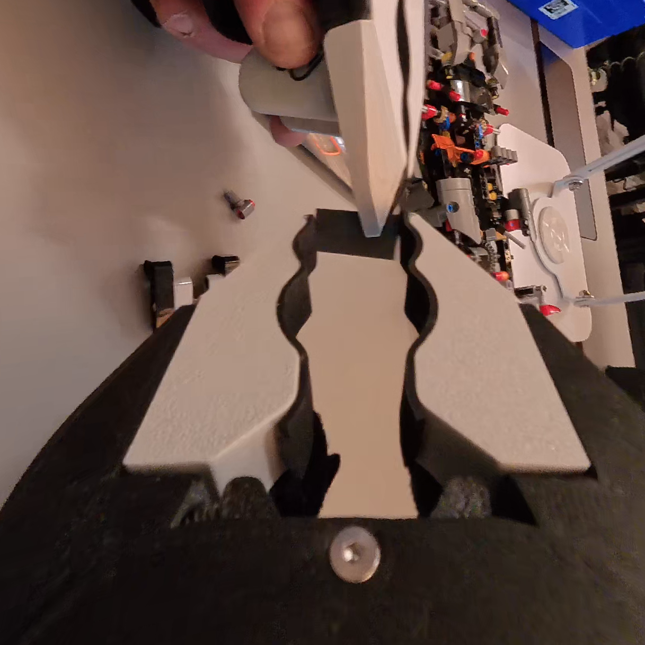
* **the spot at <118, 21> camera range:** 7.6 in.
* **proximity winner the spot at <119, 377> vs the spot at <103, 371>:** The spot at <119, 377>.
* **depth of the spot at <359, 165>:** 5.0 in.
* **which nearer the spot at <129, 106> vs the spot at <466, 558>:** The spot at <466, 558>.
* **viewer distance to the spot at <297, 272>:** 4.0 in.
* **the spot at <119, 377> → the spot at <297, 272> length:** 1.7 in.
